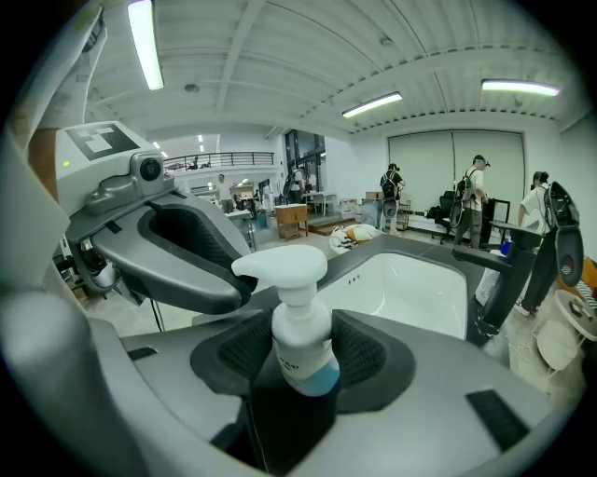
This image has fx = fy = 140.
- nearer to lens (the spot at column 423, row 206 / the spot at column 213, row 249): the spot at column 213, row 249
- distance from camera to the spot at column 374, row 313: 39 cm
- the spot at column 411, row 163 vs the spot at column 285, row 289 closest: the spot at column 285, row 289
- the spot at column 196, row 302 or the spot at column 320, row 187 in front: the spot at column 196, row 302
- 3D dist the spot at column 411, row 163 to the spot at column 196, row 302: 487 cm
